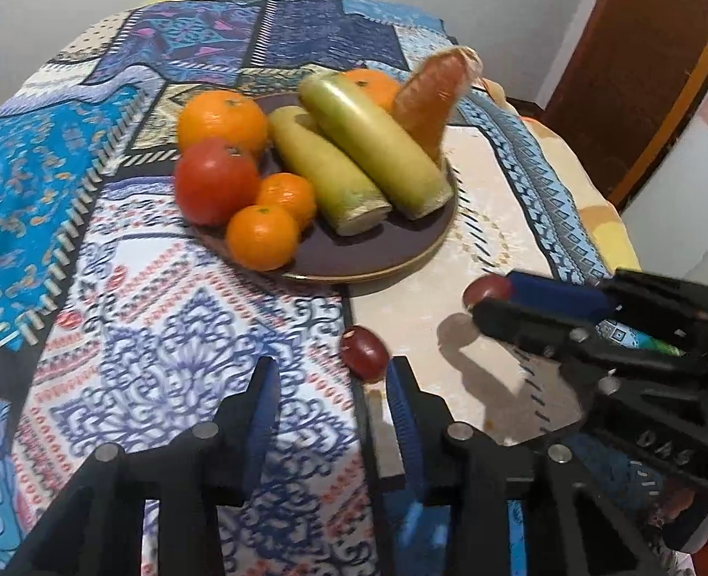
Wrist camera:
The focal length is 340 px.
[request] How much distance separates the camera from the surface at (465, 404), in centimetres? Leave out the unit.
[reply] 16
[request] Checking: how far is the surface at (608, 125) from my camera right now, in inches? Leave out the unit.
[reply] 53
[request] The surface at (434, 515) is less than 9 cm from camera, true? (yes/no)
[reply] no
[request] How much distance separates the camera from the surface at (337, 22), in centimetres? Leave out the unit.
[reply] 40
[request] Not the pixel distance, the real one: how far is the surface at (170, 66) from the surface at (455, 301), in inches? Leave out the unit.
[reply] 15
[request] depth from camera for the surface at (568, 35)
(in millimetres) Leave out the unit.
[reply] 1320
